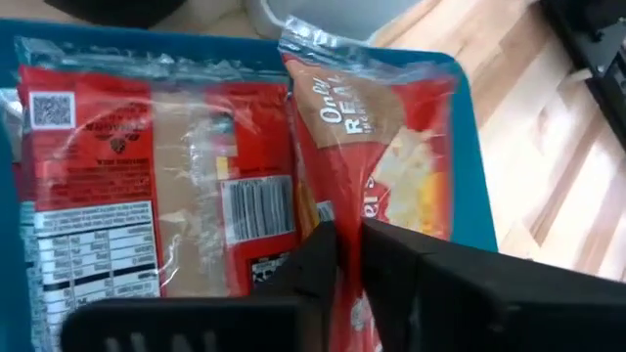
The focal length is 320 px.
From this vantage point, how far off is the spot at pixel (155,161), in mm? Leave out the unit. 104
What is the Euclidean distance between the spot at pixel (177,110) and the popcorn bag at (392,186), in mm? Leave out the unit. 85
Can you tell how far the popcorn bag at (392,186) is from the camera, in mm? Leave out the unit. 127
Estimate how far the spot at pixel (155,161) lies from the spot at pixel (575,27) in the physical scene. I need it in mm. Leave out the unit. 459
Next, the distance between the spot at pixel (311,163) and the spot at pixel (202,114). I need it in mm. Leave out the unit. 42
